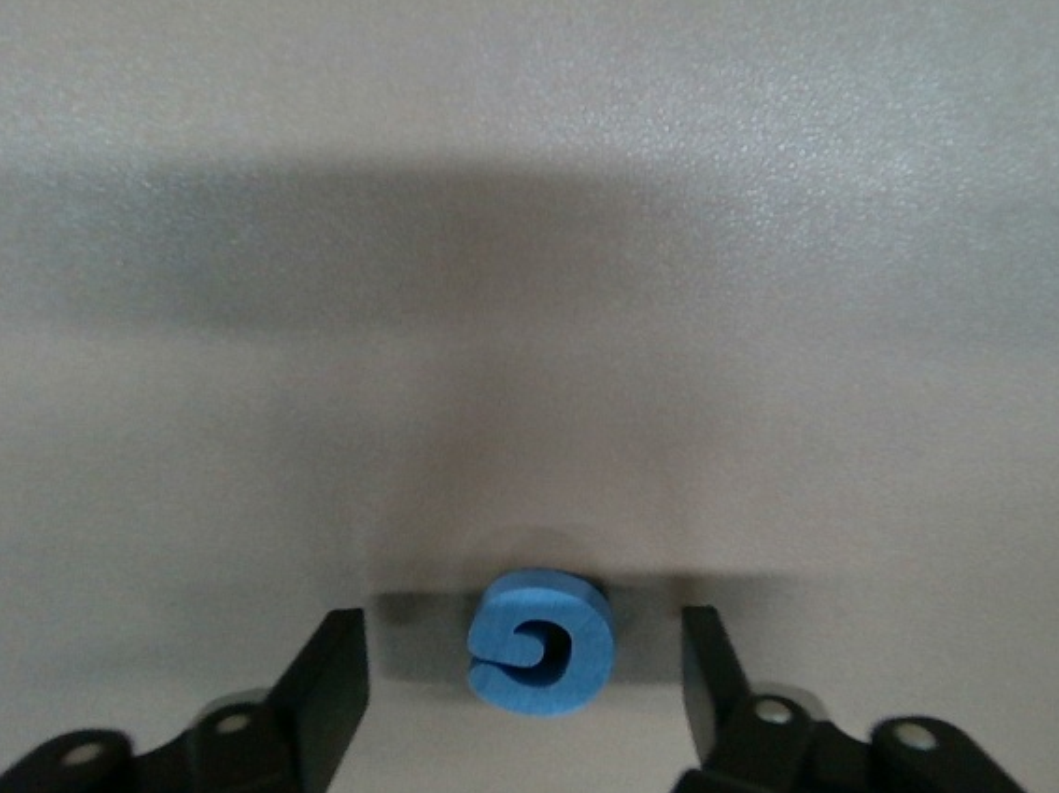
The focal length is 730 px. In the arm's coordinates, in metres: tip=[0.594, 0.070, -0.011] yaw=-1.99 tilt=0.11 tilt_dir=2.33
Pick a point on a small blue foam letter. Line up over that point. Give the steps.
Small blue foam letter: pixel (540, 640)
Where the gripper would land: (522, 635)
Offset right in the picture ~ 0.005 m
Offset up in the picture ~ 0.010 m
Picture right, in the arm's axes = (cos(yaw), sin(yaw)) = (cos(-1.99), sin(-1.99)) = (-0.407, -0.913)
Picture up, in the arm's axes = (-sin(yaw), cos(yaw)) = (0.913, -0.407)
Move = offset right * picture right + offset up * picture up = 0.005 * (-0.407, -0.913) + 0.010 * (0.913, -0.407) = (0.007, -0.009) m
Target = tip + move = (0.594, 0.070) + (0.007, -0.009) = (0.601, 0.061) m
Length of the move = sqrt(0.007**2 + (-0.009)**2) = 0.011 m
Lined up already (within 0.02 m)? 0.011 < 0.02, so yes
